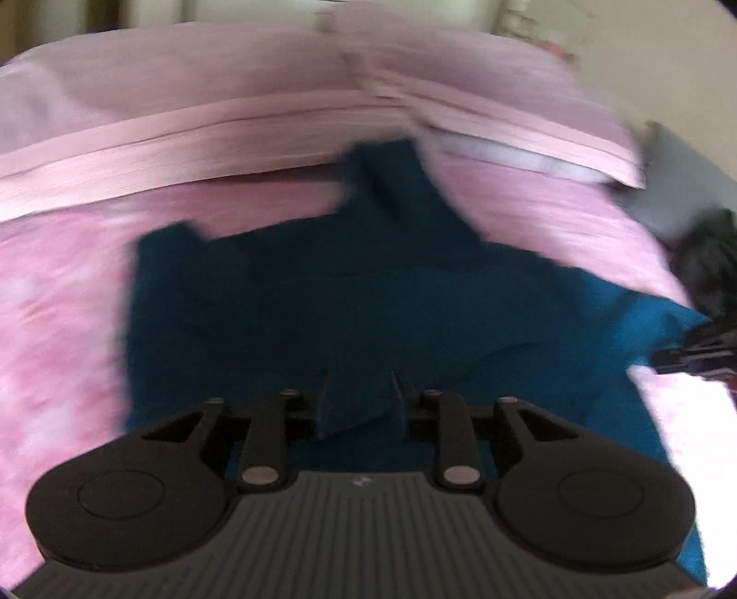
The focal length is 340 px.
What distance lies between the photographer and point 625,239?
576 mm

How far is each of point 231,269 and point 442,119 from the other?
0.386m

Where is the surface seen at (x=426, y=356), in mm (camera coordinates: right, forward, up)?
(51, 261, -45)

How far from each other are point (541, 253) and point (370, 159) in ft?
0.869

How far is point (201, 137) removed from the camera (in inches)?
12.37

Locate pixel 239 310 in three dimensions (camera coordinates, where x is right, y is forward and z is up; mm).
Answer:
(-92, 253, -9)

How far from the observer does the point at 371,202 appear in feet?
1.200

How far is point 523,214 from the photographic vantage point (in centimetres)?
49.6

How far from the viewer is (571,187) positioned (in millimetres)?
666

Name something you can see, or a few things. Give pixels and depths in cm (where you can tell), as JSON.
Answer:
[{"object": "folded pale pink quilt", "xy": [230, 134], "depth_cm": 32.6}, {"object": "teal sweater", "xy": [349, 300], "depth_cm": 28.1}, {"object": "grey pillow", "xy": [677, 184]}, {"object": "dark garment", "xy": [710, 257]}]

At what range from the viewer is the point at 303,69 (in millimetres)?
357

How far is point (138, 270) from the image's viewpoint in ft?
0.835

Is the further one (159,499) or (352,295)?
(352,295)

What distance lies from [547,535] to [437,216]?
362 millimetres

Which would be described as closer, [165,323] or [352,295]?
[165,323]

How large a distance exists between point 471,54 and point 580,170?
1.309 feet

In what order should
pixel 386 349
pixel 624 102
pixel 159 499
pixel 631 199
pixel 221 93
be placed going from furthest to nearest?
pixel 624 102 → pixel 631 199 → pixel 221 93 → pixel 386 349 → pixel 159 499

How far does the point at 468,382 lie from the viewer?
0.838ft
